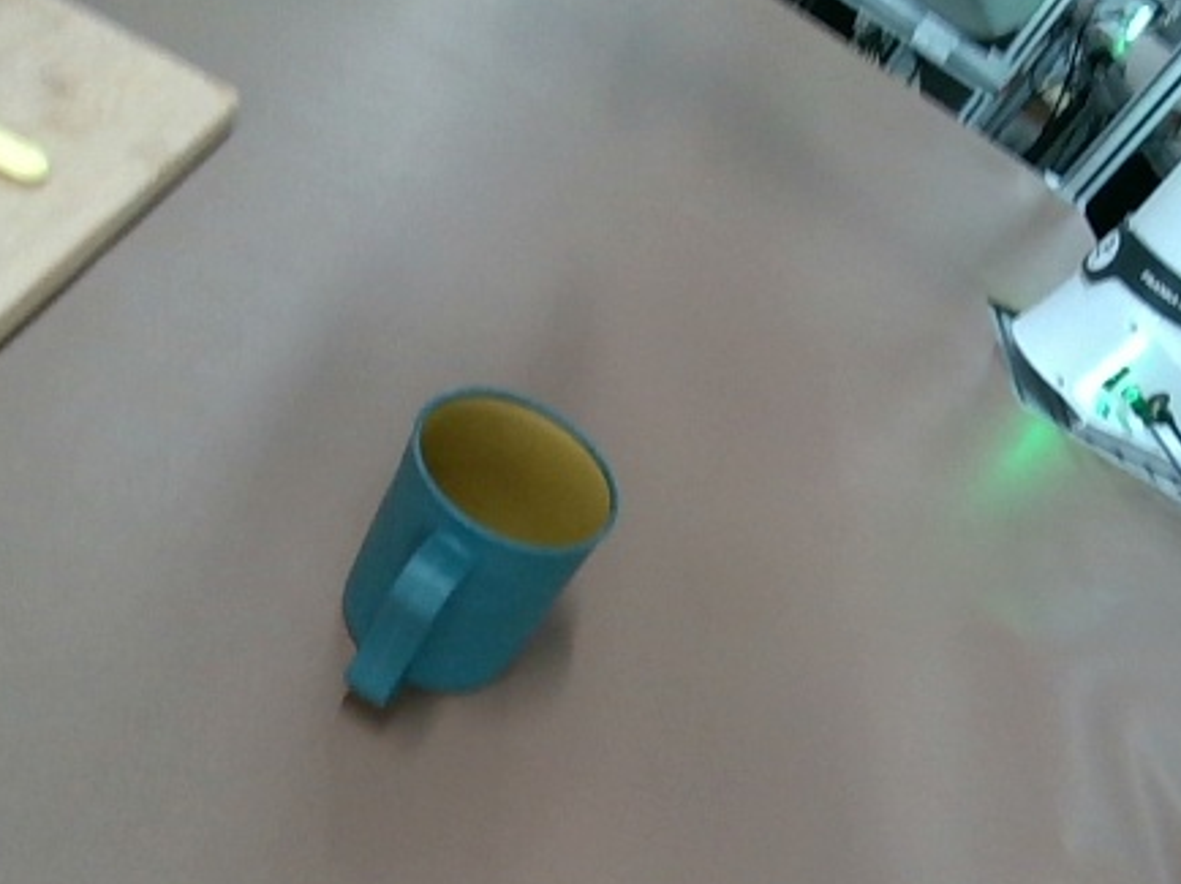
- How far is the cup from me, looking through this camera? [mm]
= 358
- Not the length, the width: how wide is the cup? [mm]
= 74
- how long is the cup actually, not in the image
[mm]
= 121
